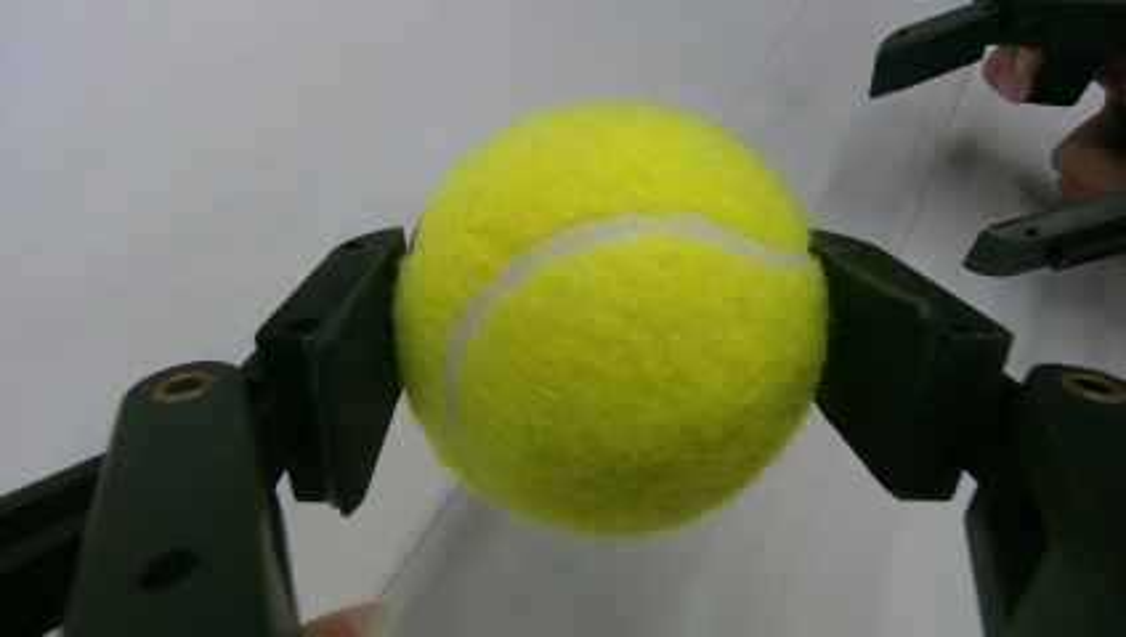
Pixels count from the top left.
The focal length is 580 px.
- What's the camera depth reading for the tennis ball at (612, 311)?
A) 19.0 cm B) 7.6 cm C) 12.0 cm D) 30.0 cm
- B
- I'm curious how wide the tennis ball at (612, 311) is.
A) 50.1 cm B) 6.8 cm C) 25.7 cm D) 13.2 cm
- B
